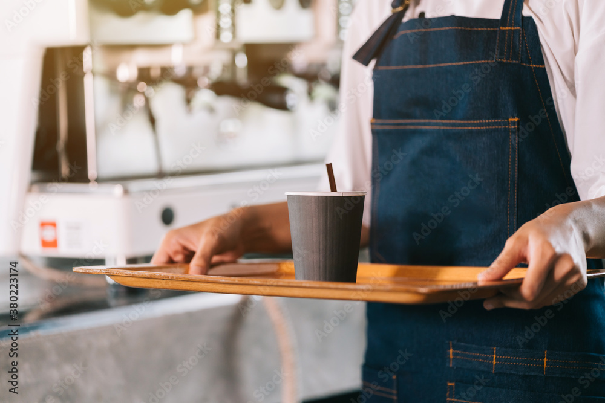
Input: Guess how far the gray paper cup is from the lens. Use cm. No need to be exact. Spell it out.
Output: Ninety-nine centimetres
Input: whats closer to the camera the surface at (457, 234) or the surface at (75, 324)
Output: The surface at (457, 234)
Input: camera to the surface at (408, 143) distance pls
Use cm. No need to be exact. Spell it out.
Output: One hundred twenty centimetres
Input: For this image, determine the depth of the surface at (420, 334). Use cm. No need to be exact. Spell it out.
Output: One hundred eighteen centimetres
